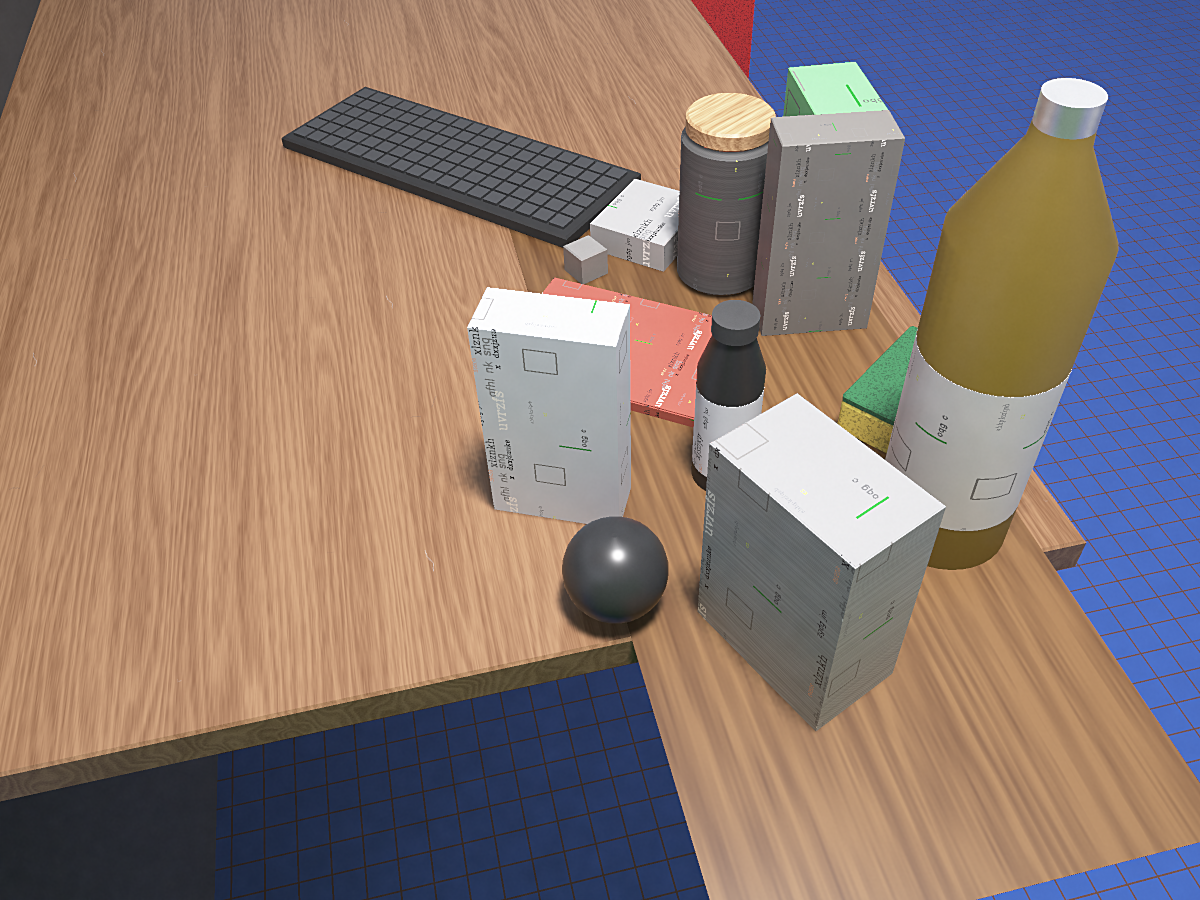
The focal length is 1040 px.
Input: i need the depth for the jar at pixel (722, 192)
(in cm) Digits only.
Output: 81.8
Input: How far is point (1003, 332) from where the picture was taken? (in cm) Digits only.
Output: 54.7
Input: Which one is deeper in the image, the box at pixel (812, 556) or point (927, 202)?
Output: point (927, 202)
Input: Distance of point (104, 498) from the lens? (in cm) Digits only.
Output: 75.1
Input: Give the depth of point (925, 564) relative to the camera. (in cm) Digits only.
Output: 55.4
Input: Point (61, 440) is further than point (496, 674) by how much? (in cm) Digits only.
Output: 14.6
